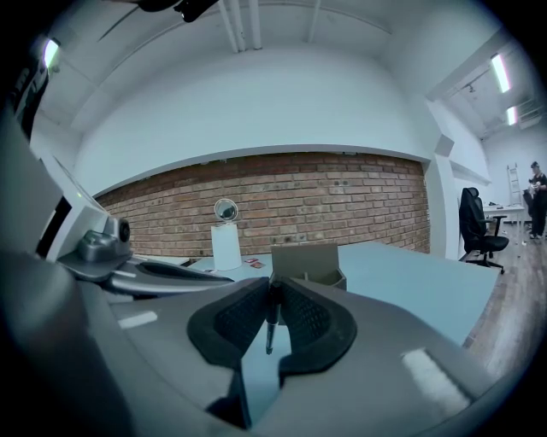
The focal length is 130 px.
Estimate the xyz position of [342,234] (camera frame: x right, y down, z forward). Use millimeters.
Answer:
(465, 118, 828)

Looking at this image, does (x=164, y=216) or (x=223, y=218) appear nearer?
(x=223, y=218)

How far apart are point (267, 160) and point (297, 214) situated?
0.42 m

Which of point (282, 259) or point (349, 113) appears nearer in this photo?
point (282, 259)

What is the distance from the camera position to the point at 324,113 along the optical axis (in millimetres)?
712

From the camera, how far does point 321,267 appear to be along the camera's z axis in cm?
27.7

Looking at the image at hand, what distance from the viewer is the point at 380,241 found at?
0.83 m

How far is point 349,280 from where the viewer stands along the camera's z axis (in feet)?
1.23

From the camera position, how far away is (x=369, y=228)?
83.1cm

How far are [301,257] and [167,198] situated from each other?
3.530ft

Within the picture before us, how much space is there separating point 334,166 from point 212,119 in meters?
0.90

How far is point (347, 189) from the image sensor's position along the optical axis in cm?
83.4

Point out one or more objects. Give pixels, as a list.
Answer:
- upright pen (271, 329)

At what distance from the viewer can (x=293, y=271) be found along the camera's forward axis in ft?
0.93

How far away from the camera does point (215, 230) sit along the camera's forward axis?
0.58 metres

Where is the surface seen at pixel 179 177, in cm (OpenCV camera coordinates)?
(-72.2, -30.6, 83.0)

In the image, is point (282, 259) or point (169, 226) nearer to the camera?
point (282, 259)

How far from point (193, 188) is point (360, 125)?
1.29 meters
